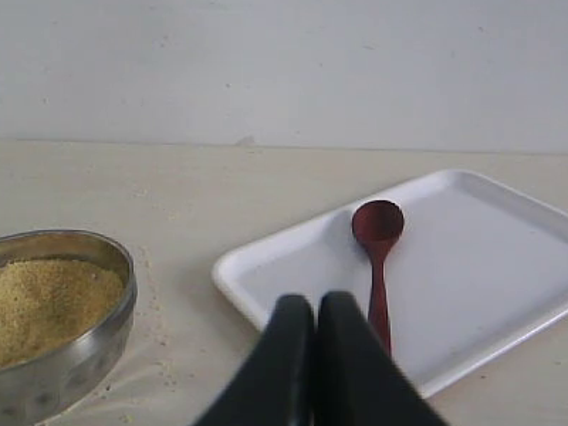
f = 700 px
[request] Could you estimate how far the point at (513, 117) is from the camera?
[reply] Depth: 64.4cm.
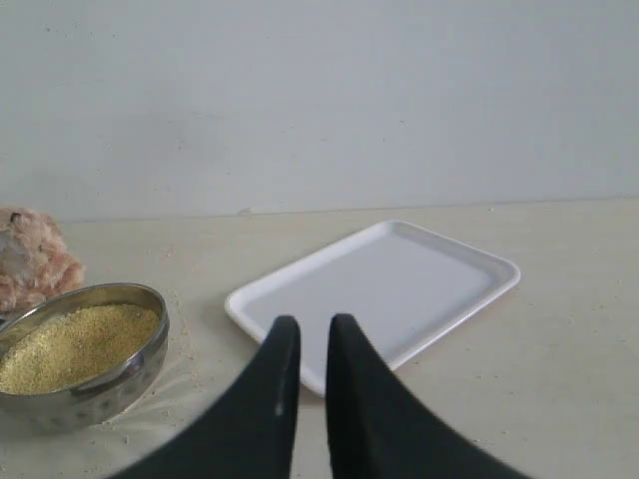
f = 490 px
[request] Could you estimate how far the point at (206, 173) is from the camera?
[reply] Depth: 70.5cm.
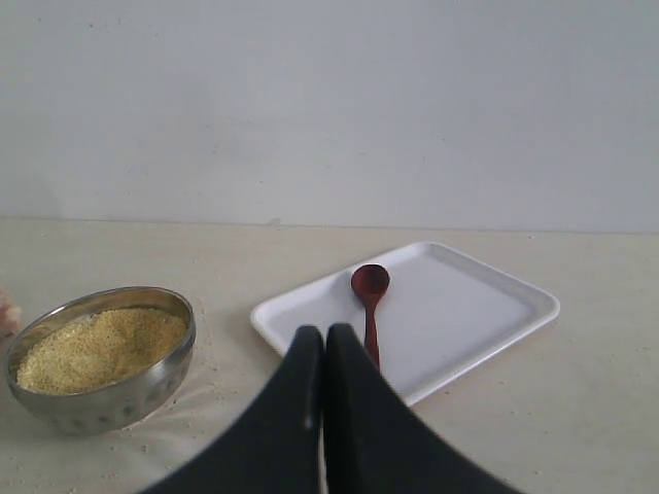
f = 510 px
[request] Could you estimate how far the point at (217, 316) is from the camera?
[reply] Depth: 52.9cm.
